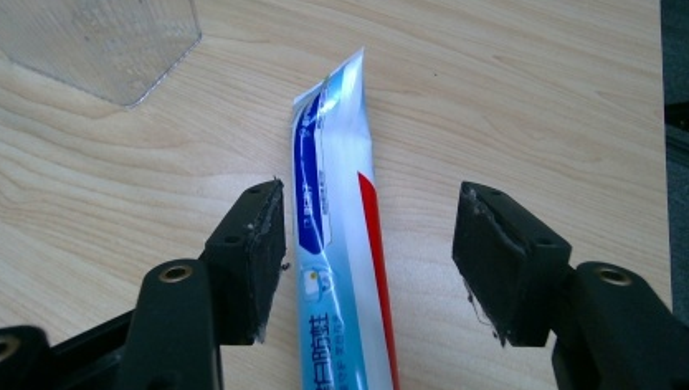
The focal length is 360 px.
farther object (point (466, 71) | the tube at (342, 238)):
Point (466, 71).
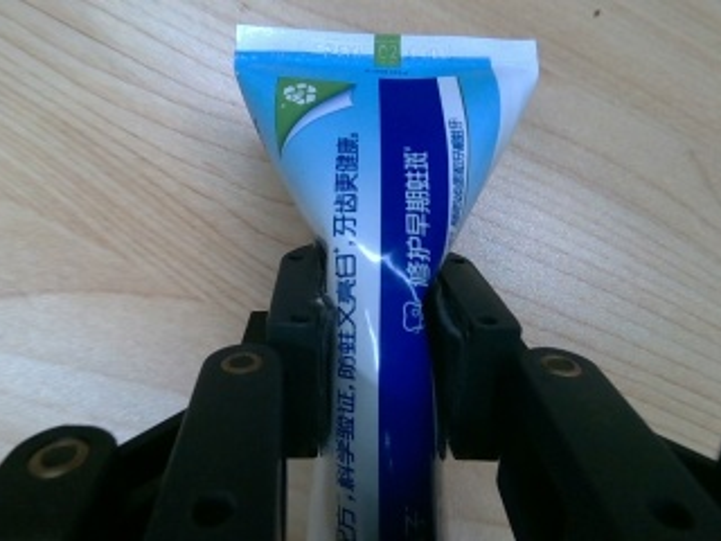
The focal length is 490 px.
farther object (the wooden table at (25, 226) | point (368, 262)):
The wooden table at (25, 226).
